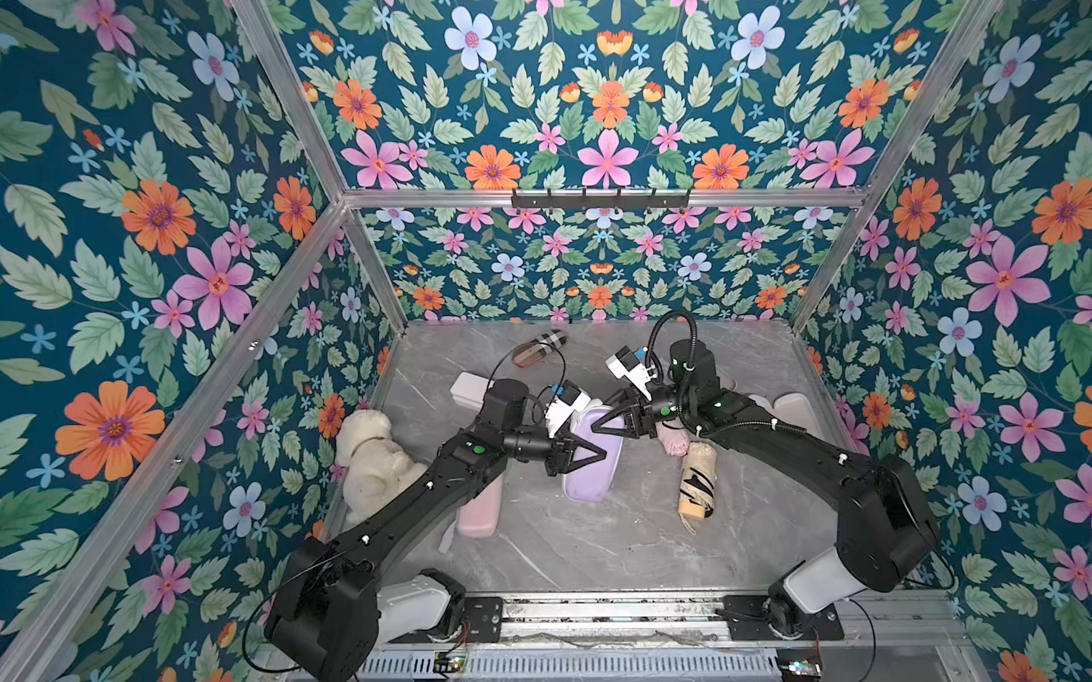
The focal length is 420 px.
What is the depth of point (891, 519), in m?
0.479
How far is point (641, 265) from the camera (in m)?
1.121
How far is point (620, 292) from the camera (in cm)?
119.3
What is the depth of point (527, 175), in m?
0.925
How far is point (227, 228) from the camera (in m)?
0.674
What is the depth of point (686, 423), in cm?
66.2
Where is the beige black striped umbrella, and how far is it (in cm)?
(700, 460), 91.2 cm
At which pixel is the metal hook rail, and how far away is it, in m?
(548, 202), 0.936 m
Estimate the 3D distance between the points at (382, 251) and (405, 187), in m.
0.211
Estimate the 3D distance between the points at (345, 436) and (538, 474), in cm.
42.6
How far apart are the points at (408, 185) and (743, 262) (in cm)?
85.0
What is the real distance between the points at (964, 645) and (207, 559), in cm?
126.7
